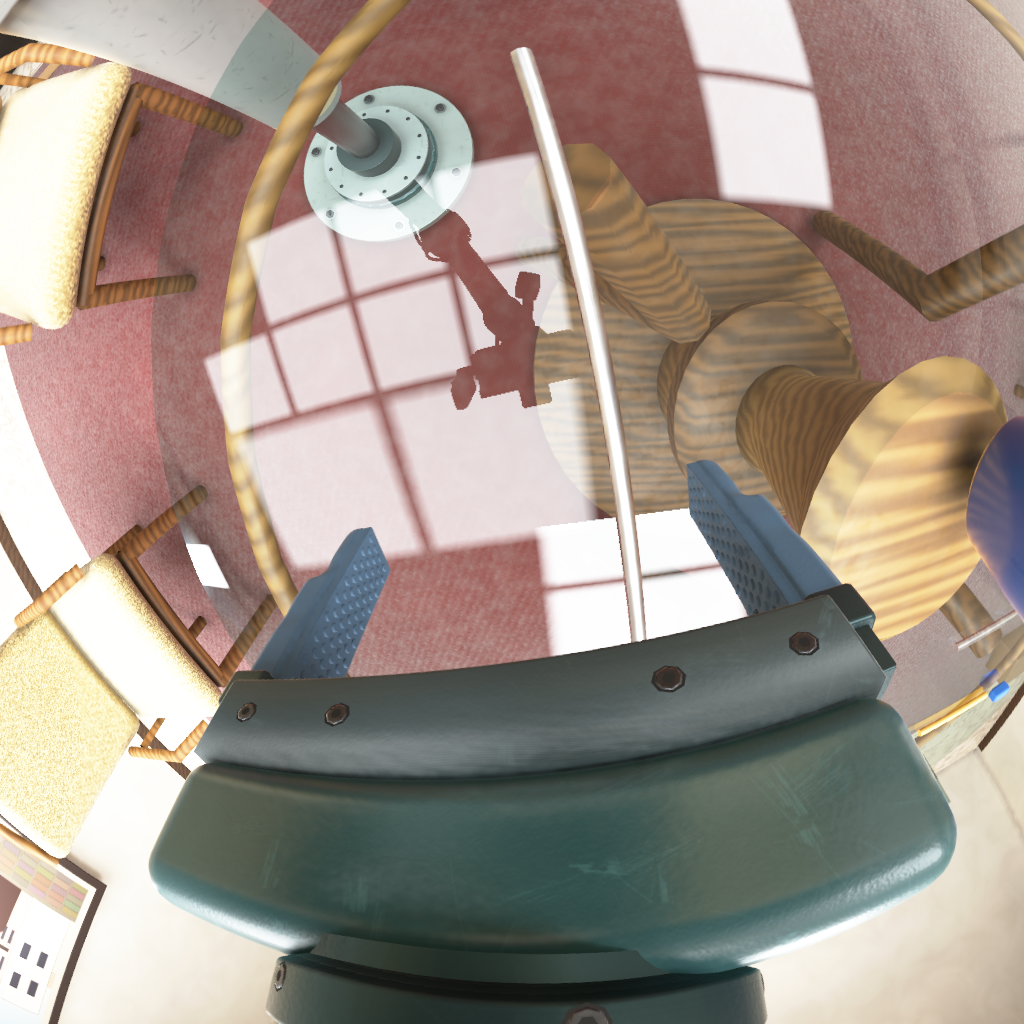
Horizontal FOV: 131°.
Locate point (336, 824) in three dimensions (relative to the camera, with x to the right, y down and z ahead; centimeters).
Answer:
(-2.2, 3.9, 4.4)

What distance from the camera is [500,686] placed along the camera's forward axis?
0.062 metres

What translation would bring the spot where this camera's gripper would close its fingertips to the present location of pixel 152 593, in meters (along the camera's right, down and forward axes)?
(-0.896, 0.199, 0.695)

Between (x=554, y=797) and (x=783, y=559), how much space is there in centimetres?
7.2

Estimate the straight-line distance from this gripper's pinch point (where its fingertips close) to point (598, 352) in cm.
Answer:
12.0

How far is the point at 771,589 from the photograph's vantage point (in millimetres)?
84

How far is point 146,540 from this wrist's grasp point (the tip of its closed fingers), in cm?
117.5

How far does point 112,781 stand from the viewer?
155.2cm

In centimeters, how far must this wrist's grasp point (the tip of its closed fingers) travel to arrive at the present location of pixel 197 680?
115.9

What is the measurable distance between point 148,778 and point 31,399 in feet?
7.700

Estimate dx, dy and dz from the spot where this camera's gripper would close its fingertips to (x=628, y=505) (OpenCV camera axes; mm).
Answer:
(65, -7, 114)

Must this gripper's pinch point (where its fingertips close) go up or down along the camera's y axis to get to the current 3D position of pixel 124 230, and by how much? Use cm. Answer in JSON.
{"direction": "up", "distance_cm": 79.9}

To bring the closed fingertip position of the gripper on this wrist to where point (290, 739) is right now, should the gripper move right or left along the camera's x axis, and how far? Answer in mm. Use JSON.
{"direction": "left", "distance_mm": 41}

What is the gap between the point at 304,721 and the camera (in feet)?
0.203

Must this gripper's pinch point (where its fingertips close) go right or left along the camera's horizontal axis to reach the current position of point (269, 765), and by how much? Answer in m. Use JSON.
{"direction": "left", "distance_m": 0.044}

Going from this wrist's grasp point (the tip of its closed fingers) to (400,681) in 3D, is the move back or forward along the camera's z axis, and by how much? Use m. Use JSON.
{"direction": "back", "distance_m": 0.086}

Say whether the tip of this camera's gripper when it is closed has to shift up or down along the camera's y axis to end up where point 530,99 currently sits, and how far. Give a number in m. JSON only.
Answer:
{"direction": "up", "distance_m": 0.214}

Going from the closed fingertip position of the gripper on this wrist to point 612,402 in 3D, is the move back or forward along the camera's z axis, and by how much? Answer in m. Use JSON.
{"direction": "forward", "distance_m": 0.085}

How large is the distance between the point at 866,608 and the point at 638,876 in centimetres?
6.5

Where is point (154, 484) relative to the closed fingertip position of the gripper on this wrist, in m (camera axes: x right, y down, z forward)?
(-1.158, -0.092, 0.970)
